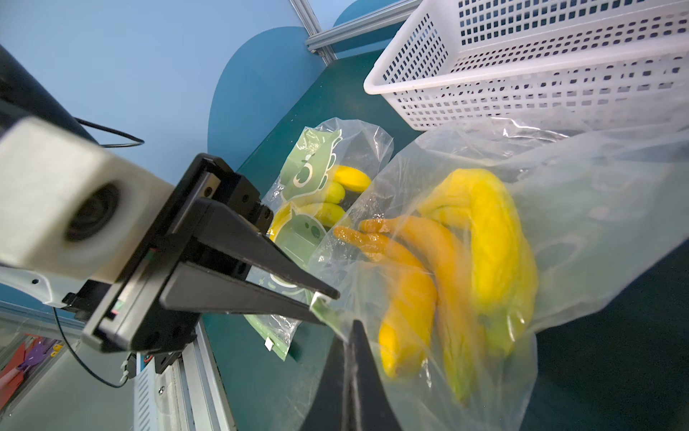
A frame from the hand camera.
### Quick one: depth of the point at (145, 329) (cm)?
About 11.4 centimeters.

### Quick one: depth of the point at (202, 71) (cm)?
About 66.4 centimeters.

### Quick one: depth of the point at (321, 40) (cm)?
About 75.8 centimeters.

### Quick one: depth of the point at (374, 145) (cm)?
About 37.8 centimeters.

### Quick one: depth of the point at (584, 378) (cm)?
About 16.6 centimeters.

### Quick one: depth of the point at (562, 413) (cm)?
About 16.2 centimeters.

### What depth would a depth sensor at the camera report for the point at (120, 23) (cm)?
It's roughly 55.1 centimeters from the lens.

